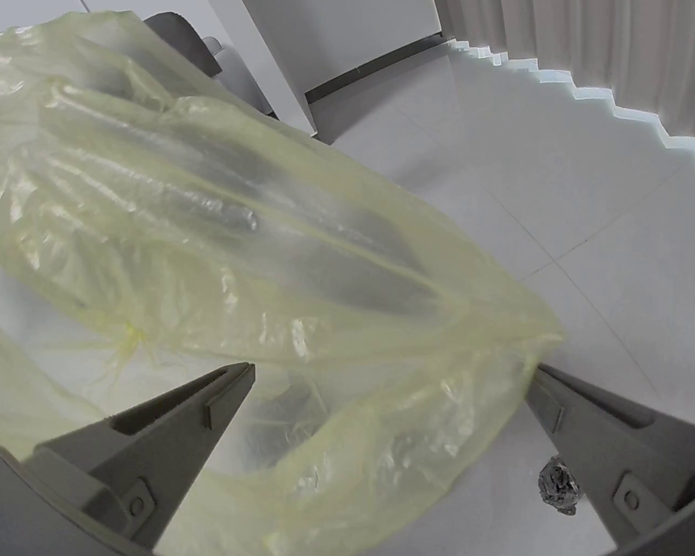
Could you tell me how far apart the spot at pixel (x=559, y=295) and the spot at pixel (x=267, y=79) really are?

51.3 inches.

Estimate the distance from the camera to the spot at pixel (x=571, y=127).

28.6 inches.

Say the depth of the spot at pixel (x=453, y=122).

39.6 inches.

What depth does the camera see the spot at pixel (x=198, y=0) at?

40.2 inches.

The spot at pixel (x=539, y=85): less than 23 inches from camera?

No.

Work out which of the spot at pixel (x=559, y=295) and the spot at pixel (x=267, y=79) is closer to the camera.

The spot at pixel (x=559, y=295).

